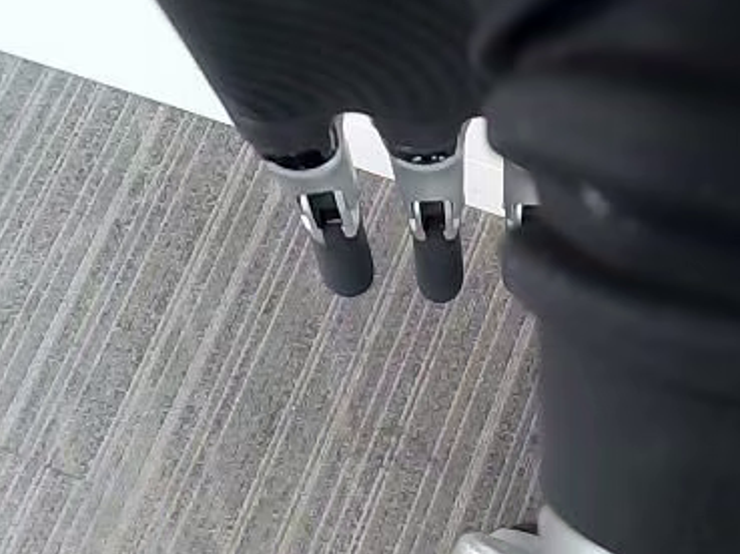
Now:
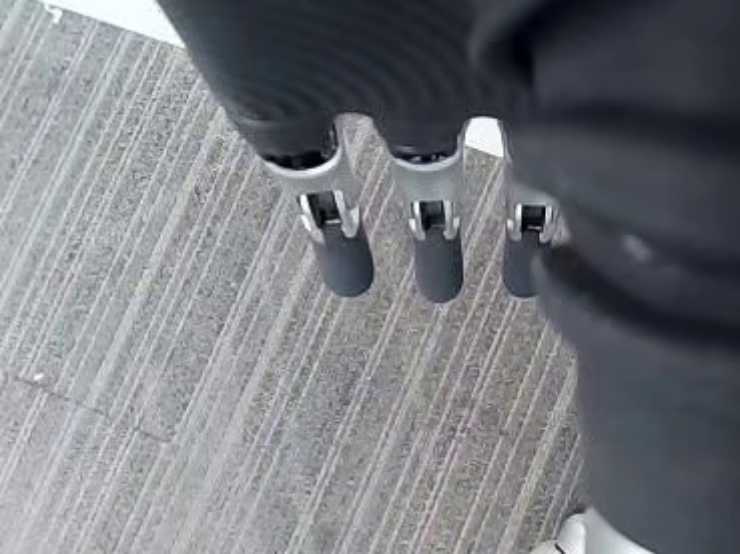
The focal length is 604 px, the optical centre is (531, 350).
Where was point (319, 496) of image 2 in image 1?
[242, 531]
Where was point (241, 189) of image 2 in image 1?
[164, 221]
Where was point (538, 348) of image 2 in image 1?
[465, 374]
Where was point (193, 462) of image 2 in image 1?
[107, 500]
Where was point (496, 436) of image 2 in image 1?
[424, 463]
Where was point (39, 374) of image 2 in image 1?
out of view
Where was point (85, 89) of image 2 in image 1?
[5, 124]
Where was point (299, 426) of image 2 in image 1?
[221, 459]
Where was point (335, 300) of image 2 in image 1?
[260, 330]
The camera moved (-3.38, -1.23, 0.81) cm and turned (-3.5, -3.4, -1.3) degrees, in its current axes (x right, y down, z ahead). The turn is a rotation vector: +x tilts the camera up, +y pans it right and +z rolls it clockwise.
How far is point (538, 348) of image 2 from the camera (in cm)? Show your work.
Match in image 1: (465, 374)
Lens distortion: small
With the camera's turn undone = (465, 374) rotated by (3.5, 3.4, 1.3) degrees = (501, 336)
Parallax in x = 501 − 538 = -37 px
Pixels from centre = 501 − 531 = -30 px
Depth = (focal length × move right − pixels from centre × move ahead) ÷ parallax = (604 × (-3.38) − (-30) × 0.81) ÷ (-37) = (-2041.52 − (-24.3)) ÷ (-37) = -2017.22 ÷ (-37) = 54.5 cm
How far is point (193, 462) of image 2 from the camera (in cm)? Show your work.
Match in image 1: (107, 500)
Lens distortion: small
With the camera's turn undone = (107, 500) rotated by (3.5, 3.4, 1.3) degrees = (161, 448)
Parallax in x = 161 − 193 = -32 px
Pixels from centre = 161 − 531 = -370 px
Depth = (focal length × move right − pixels from centre × move ahead) ÷ parallax = (604 × (-3.38) − (-370) × 0.81) ÷ (-32) = (-2041.52 − (-299.7)) ÷ (-32) = -1741.82 ÷ (-32) = 54.4 cm
